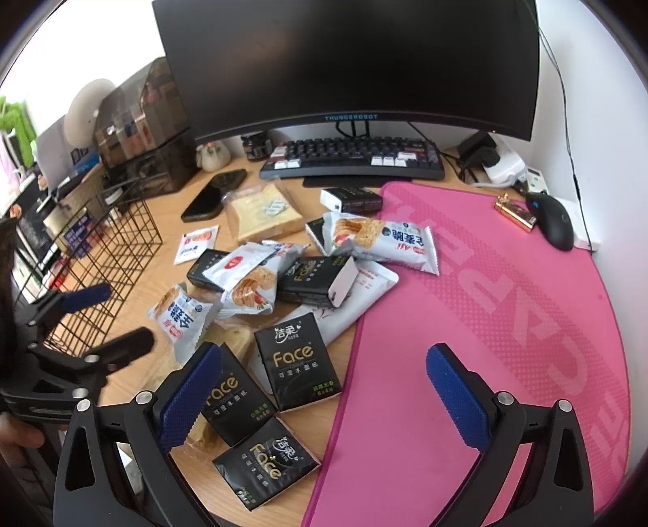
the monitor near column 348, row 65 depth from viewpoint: 237mm
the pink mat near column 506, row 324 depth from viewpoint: 179mm
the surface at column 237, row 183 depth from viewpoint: 415mm
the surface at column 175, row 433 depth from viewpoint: 61mm
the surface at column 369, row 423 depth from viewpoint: 153mm
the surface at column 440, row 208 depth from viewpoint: 294mm
